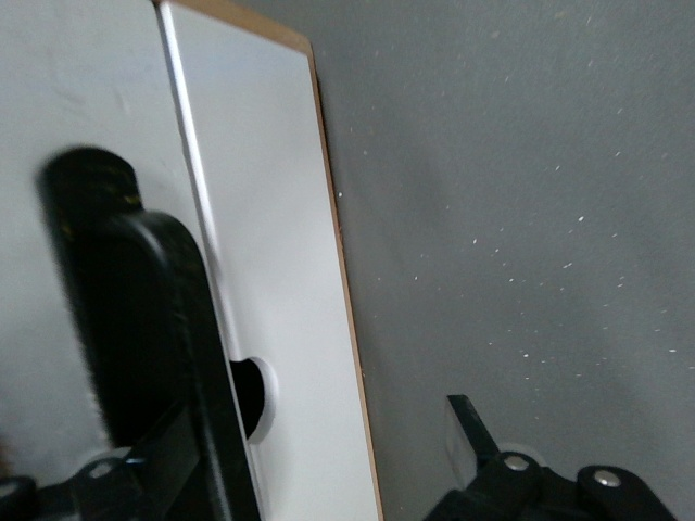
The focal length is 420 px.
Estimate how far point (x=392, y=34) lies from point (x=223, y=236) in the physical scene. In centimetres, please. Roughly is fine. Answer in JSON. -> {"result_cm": 15}
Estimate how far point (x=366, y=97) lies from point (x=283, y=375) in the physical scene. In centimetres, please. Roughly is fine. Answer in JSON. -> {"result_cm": 16}
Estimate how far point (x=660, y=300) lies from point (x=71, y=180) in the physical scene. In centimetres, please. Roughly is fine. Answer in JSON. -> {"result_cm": 25}
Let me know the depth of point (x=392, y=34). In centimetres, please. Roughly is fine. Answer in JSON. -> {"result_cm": 23}
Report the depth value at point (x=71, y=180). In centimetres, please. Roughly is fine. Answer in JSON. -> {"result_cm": 12}
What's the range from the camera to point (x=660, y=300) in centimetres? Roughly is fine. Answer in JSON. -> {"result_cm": 21}
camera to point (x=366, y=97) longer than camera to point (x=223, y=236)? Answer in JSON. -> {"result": true}
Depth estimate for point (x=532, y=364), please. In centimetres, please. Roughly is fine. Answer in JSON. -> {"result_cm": 24}
